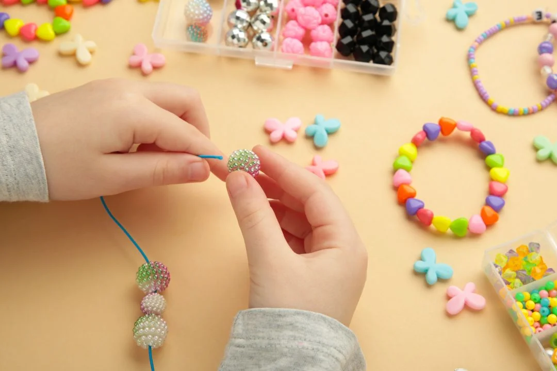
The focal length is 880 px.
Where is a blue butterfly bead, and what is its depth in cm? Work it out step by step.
Pixel: (432, 267)
Edges: (422, 259), (449, 279)
Apparent size = sqrt((449 - 422)^2 + (279 - 259)^2) = 34 px
Physical size ≈ 1.8 cm
Depth = focal length * physical size / apparent size = 880 * 1.8 / 34 = 46.6 cm
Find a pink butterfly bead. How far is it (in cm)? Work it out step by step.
Pixel: (464, 299)
Edges: (447, 302), (485, 298)
Apparent size = sqrt((485 - 447)^2 + (302 - 298)^2) = 38 px
Physical size ≈ 2.0 cm
Depth = focal length * physical size / apparent size = 880 * 2.0 / 38 = 46.3 cm
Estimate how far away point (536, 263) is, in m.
0.476
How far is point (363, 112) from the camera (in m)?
0.525
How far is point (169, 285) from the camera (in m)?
0.466
